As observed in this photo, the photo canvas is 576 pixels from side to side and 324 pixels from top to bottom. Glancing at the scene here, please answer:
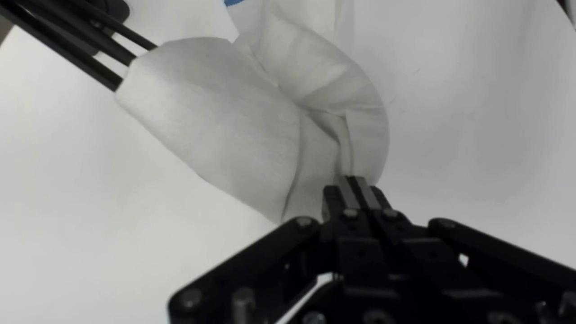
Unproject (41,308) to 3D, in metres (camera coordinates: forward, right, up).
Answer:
(0.431, -0.322, -0.191)

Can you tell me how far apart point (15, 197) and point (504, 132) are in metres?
0.628

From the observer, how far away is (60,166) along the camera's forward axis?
0.394m

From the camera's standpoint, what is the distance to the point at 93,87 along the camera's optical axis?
1.247 feet

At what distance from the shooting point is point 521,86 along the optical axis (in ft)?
1.432

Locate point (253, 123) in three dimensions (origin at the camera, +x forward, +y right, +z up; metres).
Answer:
(0.167, -0.018, 0.020)

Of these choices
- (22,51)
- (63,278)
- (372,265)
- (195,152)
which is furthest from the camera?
(63,278)

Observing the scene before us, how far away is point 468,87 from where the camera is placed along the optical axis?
0.430 meters

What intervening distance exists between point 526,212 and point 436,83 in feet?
0.776

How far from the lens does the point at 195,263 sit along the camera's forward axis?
17.32 inches

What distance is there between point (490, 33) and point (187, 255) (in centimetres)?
48.3

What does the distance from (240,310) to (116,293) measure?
0.432 meters

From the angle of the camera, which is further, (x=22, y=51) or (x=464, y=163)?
(x=464, y=163)

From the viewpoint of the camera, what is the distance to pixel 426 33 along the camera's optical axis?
1.348 feet

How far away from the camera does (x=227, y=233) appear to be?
1.428ft

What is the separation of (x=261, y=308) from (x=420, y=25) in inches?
16.33

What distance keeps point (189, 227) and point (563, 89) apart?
52.8 cm

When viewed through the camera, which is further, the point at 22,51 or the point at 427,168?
the point at 427,168

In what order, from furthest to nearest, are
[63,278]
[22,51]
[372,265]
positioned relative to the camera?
[63,278] > [22,51] > [372,265]

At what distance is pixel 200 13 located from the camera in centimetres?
37.9

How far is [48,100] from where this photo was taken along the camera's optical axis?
377mm

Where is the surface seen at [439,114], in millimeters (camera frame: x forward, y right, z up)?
(434, 198, 64)

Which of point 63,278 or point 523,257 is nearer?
point 523,257
